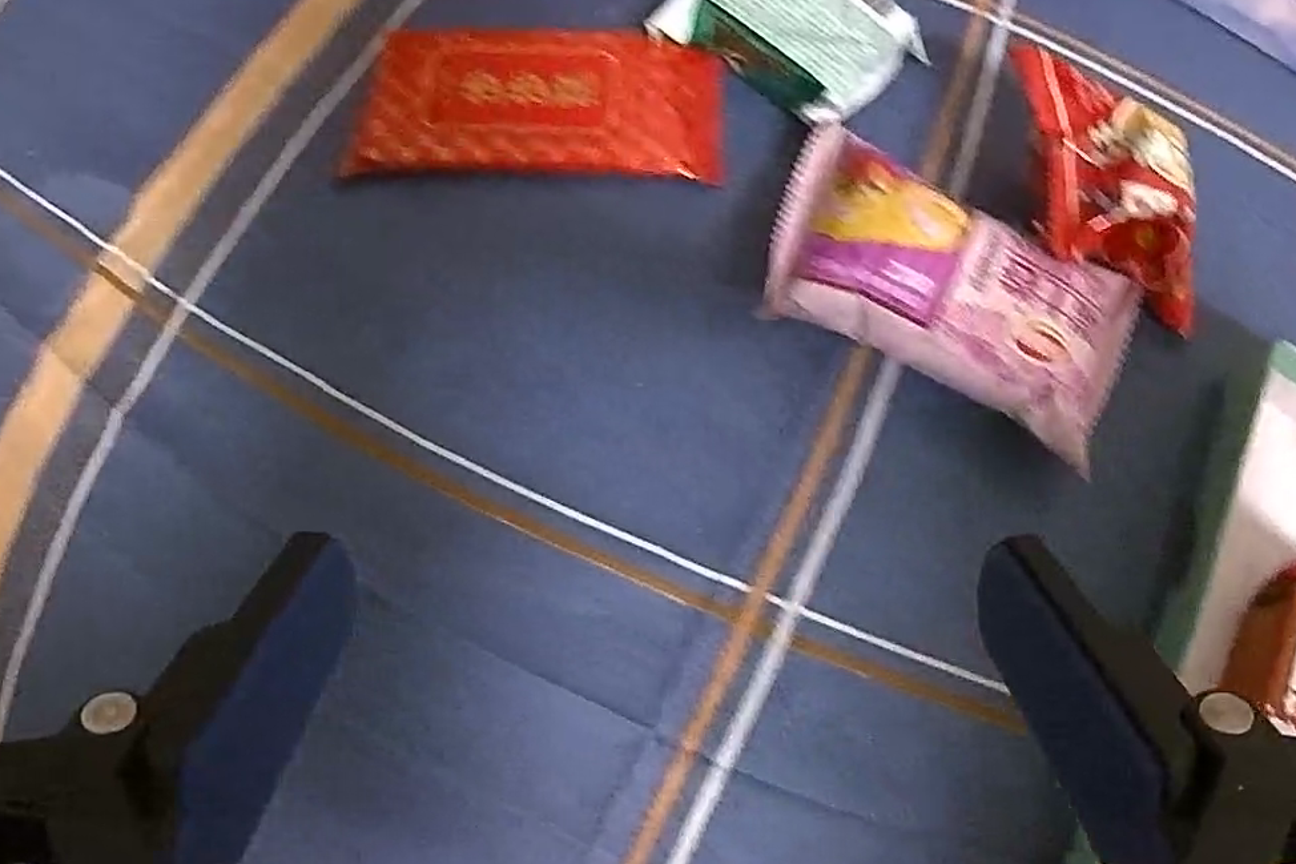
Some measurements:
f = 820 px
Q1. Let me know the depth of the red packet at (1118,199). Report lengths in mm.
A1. Approx. 195mm

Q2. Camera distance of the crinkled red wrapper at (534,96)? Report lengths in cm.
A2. Approx. 24.8cm

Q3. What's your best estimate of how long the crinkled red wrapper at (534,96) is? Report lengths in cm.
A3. Approx. 11.5cm

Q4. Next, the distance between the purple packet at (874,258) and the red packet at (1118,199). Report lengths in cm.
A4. Approx. 7.3cm

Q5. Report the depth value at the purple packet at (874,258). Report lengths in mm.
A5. Approx. 200mm

